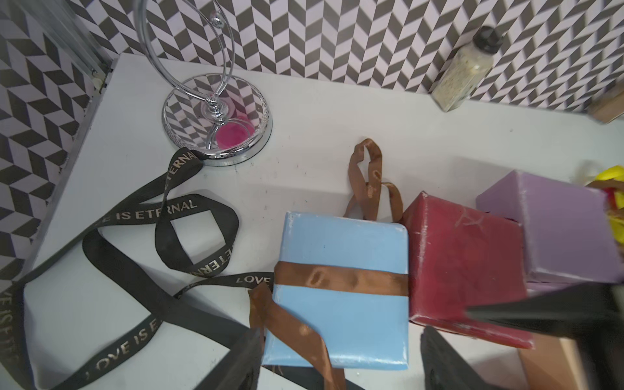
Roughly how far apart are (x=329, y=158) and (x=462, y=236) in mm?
213

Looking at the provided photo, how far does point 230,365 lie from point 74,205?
36.2 centimetres

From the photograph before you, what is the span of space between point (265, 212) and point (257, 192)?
3.2 cm

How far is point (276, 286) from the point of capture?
21.1 cm

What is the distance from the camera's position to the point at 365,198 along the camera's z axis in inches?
13.17

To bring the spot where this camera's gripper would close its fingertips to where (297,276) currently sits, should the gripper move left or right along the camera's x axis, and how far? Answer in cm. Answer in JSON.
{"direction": "left", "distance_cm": 2.6}

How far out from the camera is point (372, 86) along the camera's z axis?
442 mm

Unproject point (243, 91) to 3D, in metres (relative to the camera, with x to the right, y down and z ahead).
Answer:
(-0.133, -0.172, 0.359)

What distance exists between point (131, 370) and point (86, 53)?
0.420m

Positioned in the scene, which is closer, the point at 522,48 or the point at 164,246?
the point at 164,246

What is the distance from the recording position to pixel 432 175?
14.90 inches

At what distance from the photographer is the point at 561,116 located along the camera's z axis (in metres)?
0.491

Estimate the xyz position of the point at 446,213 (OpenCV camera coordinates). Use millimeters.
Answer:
(145, 11, 261)

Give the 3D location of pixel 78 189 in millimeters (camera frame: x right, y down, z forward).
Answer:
(-325, -18, 288)

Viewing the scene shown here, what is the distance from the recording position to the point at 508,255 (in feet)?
0.834

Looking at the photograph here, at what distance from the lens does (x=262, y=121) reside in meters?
0.346

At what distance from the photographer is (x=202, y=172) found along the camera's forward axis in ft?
1.039

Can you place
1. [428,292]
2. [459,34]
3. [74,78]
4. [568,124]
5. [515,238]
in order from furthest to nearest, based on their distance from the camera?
[568,124] > [459,34] > [74,78] > [515,238] > [428,292]

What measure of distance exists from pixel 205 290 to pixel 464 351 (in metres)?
0.338

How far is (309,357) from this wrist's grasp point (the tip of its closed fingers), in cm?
12.4

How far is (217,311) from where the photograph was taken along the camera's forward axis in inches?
10.34

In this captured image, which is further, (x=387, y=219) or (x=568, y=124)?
(x=568, y=124)

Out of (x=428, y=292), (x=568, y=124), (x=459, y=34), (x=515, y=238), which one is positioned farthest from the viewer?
(x=568, y=124)

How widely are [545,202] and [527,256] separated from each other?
0.266 feet

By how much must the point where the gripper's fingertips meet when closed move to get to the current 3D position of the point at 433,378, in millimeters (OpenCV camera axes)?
(38, 7, -19)

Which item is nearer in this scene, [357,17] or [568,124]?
[357,17]

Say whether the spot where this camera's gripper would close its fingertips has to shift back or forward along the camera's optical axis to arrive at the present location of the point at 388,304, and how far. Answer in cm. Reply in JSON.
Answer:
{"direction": "forward", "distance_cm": 12.5}
